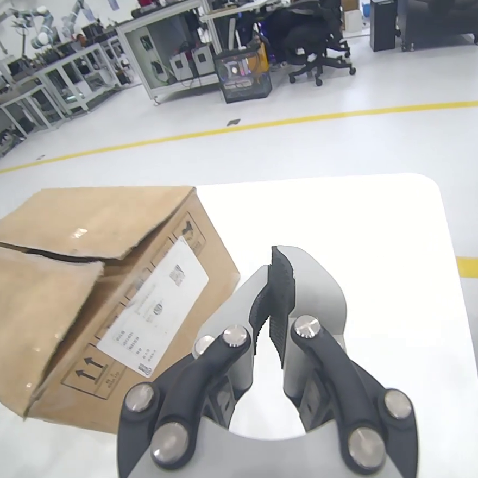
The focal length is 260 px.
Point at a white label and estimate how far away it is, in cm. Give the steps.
Position in the image: (143, 331)
Opposite edges: (122, 363), (195, 256)
Size in pixels = √((195 − 122)² + (363 − 256)²) = 130 px
Physical size ≈ 12.7 cm
Depth = focal length × physical size ÷ size in pixels = 260 × 12.7 ÷ 130 = 25.4 cm
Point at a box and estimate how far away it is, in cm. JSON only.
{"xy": [29, 301], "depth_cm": 21.5}
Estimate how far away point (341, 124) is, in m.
1.901
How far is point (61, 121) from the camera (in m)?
3.938
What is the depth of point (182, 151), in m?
2.191
